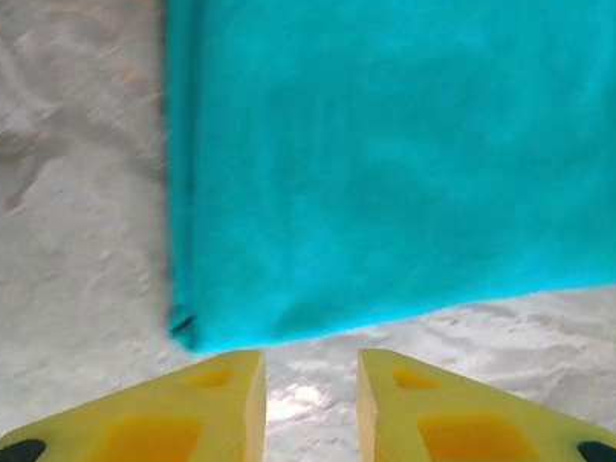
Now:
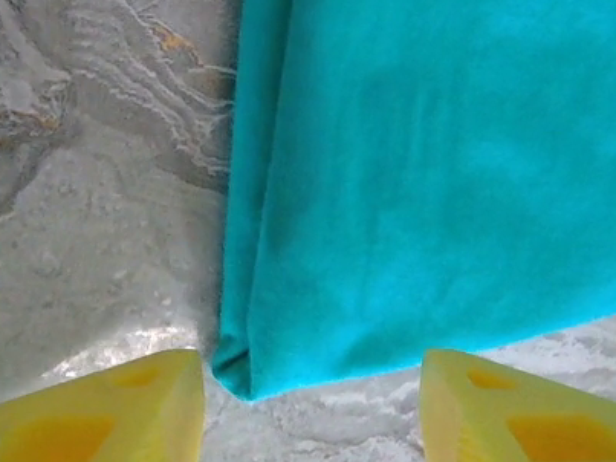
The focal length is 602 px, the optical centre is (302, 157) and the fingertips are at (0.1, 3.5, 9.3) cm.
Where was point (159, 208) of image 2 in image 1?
[130, 202]
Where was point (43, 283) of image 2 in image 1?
[46, 261]
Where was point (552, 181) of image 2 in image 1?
[449, 168]
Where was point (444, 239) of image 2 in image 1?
[352, 218]
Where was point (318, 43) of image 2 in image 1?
[221, 64]
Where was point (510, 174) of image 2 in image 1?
[408, 164]
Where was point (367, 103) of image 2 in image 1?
[270, 109]
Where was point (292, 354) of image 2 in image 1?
[230, 312]
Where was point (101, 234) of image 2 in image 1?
[88, 223]
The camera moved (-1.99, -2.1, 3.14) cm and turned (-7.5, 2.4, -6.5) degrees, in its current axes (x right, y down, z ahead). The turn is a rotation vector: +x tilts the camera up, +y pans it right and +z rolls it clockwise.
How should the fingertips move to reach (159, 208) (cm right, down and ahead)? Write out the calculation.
Same point in image 1: (130, 202)
Lens distortion: small
Corrected for the turn = (130, 202) rotated by (7.5, -2.4, 6.5) degrees = (103, 102)
Parallax in y = 102 - 208 = -106 px
Pixels from centre = 102 - 157 = -55 px
Depth = (focal length * move down - pixels from centre * move ahead) / parallax = (602 * (-2.1) - (-55) * 3.14) / (-106) = (-1264.2 - (-172.7)) / (-106) = -1091.5 / (-106) = 10.3 cm
Right of the camera = (x - centre x) * depth / focal length = (159 - 302) * 10.3 / 602 = -2.4 cm
Down from the camera = (y - centre y) * depth / focal length = (208 - 157) * 10.3 / 602 = 0.9 cm
Offset = (right, down, depth) - fingertips = (-2.4, 0.9, 10.3) - (0.1, 3.5, 9.3) = (-2.5, -2.6, 1.0) cm
If I closed now, would that point be between the fingertips? no
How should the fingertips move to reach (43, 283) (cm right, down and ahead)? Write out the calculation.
Same point in image 1: (46, 261)
Lens distortion: small
Corrected for the turn = (46, 261) rotated by (7.5, -2.4, 6.5) degrees = (13, 151)
Parallax in y = 151 - 283 = -132 px
Pixels from centre = 151 - 157 = -6 px
Depth = (focal length * move down - pixels from centre * move ahead) / parallax = (602 * (-2.1) - (-6) * 3.14) / (-132) = (-1264.2 - (-18.84)) / (-132) = -1245.36 / (-132) = 9.4 cm
Right of the camera = (x - centre x) * depth / focal length = (43 - 302) * 9.4 / 602 = -4.0 cm
Down from the camera = (y - centre y) * depth / focal length = (283 - 157) * 9.4 / 602 = 2.0 cm
Offset = (right, down, depth) - fingertips = (-4.0, 2.0, 9.4) - (0.1, 3.5, 9.3) = (-4.1, -1.5, 0.1) cm
If I closed now, would that point be between the fingertips? maybe
